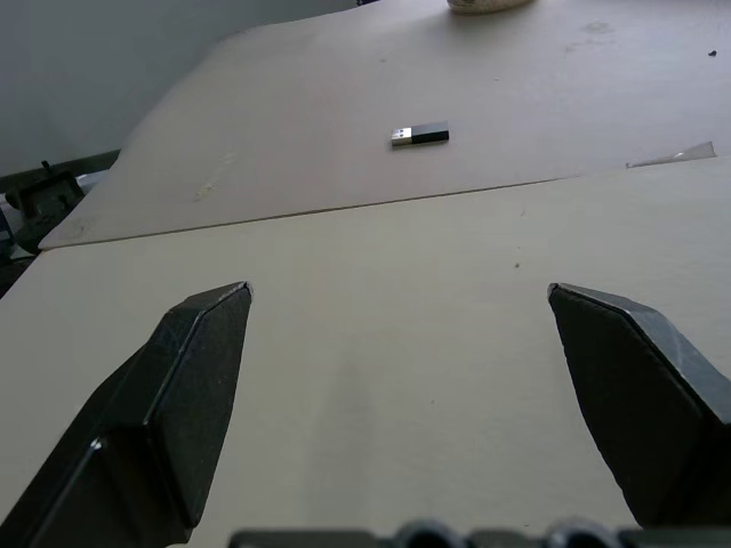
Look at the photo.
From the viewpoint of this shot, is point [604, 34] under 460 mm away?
yes
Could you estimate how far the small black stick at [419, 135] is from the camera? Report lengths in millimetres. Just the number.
264
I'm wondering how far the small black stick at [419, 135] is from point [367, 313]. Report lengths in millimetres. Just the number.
137
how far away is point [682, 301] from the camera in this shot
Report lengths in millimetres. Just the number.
142
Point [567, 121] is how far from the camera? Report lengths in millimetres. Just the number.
242
